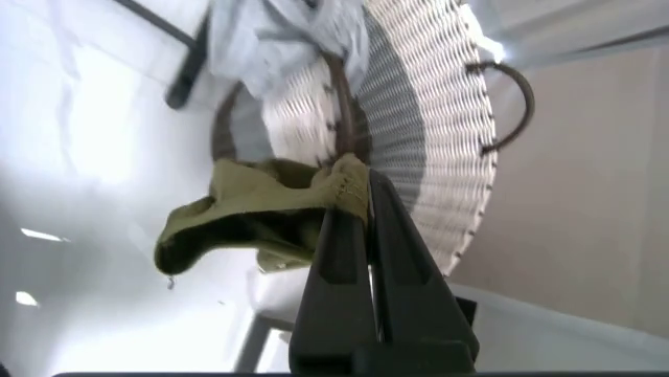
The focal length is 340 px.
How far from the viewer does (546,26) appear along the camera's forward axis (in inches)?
46.43

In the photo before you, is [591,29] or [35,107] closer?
[35,107]

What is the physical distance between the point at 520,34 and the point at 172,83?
4.043 ft

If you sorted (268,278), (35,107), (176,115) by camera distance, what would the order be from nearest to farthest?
(35,107)
(176,115)
(268,278)

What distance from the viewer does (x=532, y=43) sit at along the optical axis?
1.240 m

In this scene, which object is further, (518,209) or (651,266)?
(518,209)

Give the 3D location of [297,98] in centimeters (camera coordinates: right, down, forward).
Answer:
(-4.1, -10.4, 39.8)

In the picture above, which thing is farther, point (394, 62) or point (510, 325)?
point (510, 325)

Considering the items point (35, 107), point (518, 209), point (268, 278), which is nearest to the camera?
point (35, 107)

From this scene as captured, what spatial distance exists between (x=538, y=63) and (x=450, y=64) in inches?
31.25

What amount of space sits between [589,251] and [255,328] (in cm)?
87.4

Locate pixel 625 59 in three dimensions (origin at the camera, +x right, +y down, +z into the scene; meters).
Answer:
(0.851, -0.368, 0.958)

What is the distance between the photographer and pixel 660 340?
726 millimetres

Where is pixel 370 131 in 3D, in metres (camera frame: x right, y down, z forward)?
(0.090, -0.129, 0.781)

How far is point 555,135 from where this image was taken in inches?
39.86

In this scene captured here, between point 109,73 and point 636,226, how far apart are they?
4.017 ft

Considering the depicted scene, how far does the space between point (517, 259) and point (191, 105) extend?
37.86 inches

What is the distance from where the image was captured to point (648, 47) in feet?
3.049

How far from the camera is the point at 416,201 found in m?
0.652

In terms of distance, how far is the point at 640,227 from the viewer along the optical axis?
812 millimetres

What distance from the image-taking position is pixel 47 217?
1.869 feet

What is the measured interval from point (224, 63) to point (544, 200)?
97.4cm

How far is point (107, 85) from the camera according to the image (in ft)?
2.027
